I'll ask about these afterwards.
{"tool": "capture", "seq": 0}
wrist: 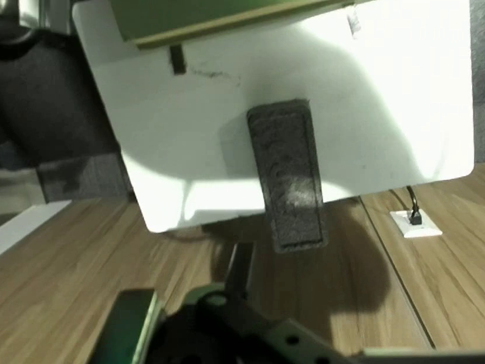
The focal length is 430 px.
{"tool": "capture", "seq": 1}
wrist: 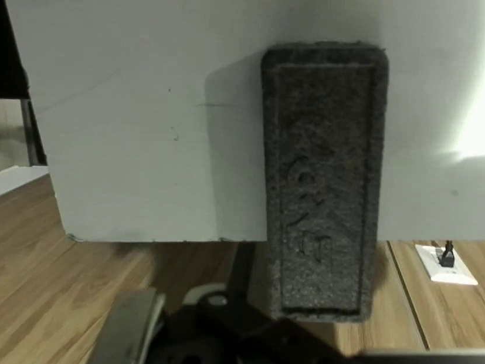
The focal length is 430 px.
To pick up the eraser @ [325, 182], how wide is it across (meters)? about 0.045 m
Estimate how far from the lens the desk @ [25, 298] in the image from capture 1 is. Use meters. about 0.635 m
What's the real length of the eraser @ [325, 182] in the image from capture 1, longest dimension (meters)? about 0.114 m
